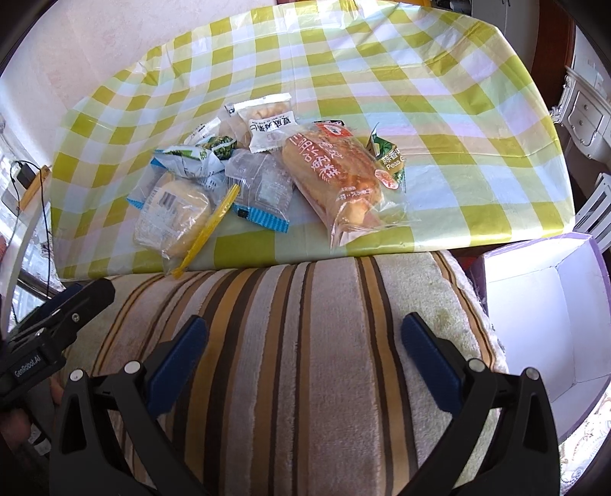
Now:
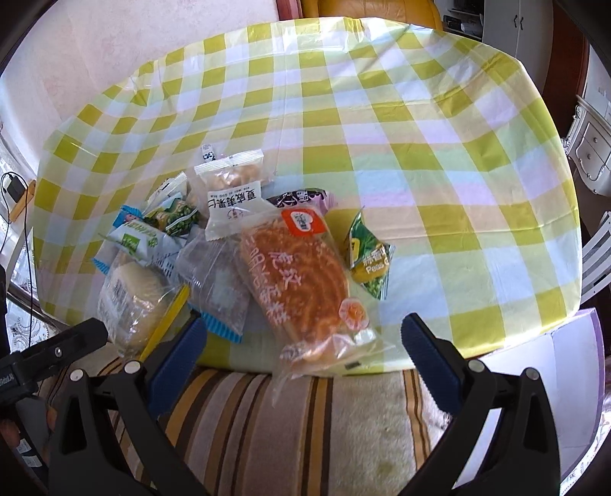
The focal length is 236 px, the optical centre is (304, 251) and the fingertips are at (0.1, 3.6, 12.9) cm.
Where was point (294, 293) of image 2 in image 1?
[338, 163]
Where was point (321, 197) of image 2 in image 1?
[342, 124]
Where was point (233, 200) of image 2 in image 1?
[271, 126]
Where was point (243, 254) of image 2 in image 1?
[289, 148]
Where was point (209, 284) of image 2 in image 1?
[256, 184]
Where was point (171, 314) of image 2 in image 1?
[220, 212]
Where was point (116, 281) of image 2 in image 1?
[162, 194]
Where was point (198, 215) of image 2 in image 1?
[237, 145]
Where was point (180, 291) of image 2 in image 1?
[230, 191]
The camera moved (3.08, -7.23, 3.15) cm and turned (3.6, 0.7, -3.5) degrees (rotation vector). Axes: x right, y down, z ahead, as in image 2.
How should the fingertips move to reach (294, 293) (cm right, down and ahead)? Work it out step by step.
Match in image 1: (338, 163)
Lens distortion: small
Corrected for the turn = (338, 163) rotated by (-3.6, -0.7, 3.5) degrees = (339, 182)
Parallax in y = 182 - 293 = -111 px
Pixels from centre = 182 - 251 = -69 px
Depth = (focal length * move down - pixels from centre * move ahead) / parallax = (236 * (-7.23) - (-69) * 3.15) / (-111) = (-1706.28 - (-217.35)) / (-111) = -1488.93 / (-111) = 13.4 cm
Right of the camera = (x - centre x) * depth / focal length = (294 - 304) * 13.4 / 236 = -0.6 cm
Down from the camera = (y - centre y) * depth / focal length = (293 - 251) * 13.4 / 236 = 2.4 cm
From the fingertips = (right, down, depth) - fingertips = (-0.6, 2.4, 13.4) - (0.1, 3.6, 12.9) = (-0.7, -1.2, 0.5) cm
Is that point where the fingertips would close? maybe
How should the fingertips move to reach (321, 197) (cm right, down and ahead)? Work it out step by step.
Match in image 1: (342, 124)
Lens distortion: too large to triangulate
Estimated depth: about 20.2 cm
Right of the camera = (x - centre x) * depth / focal length = (321 - 304) * 20.2 / 236 = 1.5 cm
Down from the camera = (y - centre y) * depth / focal length = (197 - 251) * 20.2 / 236 = -4.6 cm
From the fingertips = (right, down, depth) - fingertips = (1.5, -4.6, 20.2) - (0.1, 3.6, 12.9) = (1.4, -8.2, 7.3) cm
Is that point where the fingertips would close? no
